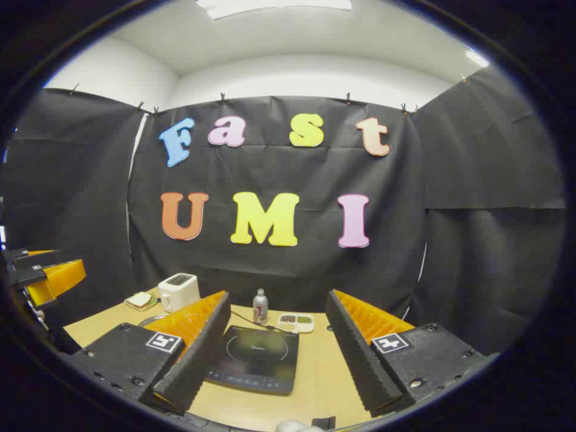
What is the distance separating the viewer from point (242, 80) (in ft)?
3.749

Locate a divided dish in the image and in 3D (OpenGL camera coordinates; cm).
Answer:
(297, 322), at (4.8, -53.0, -73.6)

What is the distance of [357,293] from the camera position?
93.7 cm

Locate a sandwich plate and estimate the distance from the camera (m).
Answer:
[140, 300], 0.640 m

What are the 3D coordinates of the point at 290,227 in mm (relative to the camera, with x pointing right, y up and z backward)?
(14, -69, -1002)

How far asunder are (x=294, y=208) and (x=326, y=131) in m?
0.569

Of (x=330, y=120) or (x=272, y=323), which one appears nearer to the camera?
(x=272, y=323)

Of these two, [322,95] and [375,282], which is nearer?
[375,282]

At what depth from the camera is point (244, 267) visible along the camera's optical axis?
39.08 inches

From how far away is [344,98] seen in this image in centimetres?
107.0

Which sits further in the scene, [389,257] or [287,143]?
[287,143]

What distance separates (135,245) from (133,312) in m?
0.592

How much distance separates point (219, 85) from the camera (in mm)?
1136

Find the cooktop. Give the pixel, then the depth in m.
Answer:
[256, 358], 0.438 m

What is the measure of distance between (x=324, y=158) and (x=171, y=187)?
937 mm

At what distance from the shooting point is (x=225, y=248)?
3.299ft

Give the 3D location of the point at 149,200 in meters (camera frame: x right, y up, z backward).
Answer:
(-0.882, 0.120, -1.011)

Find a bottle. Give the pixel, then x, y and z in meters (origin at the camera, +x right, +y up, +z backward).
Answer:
(260, 306), at (-0.111, -0.425, -0.714)

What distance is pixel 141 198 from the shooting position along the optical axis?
3.285 feet

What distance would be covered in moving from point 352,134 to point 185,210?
1.116m

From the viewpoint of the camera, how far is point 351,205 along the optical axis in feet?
3.169
